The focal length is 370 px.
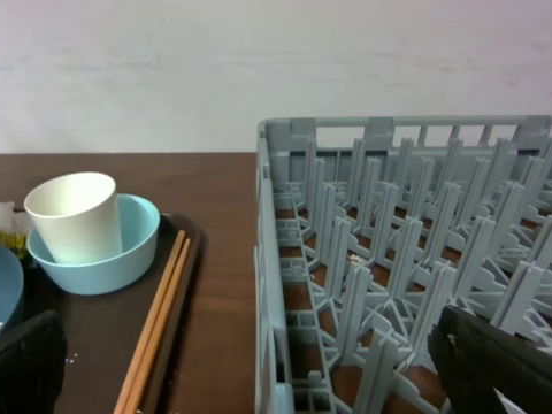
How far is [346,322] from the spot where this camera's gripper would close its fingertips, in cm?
17.7

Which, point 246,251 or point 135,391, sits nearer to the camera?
point 135,391

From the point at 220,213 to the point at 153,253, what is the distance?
0.375 ft

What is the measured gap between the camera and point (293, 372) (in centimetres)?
26.1

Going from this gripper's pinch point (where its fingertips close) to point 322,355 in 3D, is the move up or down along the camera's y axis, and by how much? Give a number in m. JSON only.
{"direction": "down", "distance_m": 0.071}

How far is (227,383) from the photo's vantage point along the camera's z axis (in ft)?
0.862

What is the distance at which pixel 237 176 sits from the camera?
0.544 metres

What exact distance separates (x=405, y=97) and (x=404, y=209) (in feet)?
0.695

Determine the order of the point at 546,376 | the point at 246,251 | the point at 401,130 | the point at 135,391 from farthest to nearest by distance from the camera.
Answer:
the point at 401,130, the point at 246,251, the point at 135,391, the point at 546,376

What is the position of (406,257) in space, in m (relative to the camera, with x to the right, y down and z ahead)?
(0.100, 0.038, 0.296)

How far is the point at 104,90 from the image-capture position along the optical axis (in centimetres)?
56.0

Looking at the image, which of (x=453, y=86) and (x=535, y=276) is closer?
(x=535, y=276)

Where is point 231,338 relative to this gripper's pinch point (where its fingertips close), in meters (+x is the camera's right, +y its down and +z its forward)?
(-0.027, 0.071, 0.201)

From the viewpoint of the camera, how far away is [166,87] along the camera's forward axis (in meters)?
0.563

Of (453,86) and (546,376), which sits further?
(453,86)

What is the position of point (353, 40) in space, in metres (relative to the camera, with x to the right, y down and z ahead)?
(0.109, -0.237, 0.540)

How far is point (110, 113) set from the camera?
1.899 ft

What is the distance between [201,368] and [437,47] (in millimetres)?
526

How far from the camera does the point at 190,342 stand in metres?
0.292

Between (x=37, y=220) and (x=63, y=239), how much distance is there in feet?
0.083

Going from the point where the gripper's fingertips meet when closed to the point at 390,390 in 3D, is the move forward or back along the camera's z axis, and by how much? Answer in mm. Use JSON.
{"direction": "forward", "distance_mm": 160}

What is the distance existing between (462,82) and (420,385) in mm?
473

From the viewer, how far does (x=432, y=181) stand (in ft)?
1.561

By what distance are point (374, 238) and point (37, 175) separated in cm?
49.2

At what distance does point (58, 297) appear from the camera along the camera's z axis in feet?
1.051

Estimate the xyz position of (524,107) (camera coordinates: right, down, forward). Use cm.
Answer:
(37.6, -15.1, 59.7)

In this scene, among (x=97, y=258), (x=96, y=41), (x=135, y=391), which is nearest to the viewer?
(x=135, y=391)
